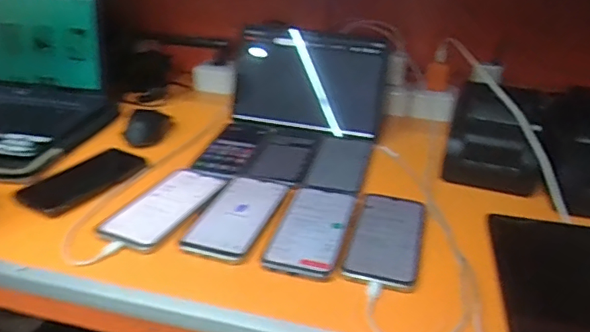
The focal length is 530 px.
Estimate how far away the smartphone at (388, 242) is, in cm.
60.4
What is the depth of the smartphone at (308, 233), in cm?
61.5
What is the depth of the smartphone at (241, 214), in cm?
63.7
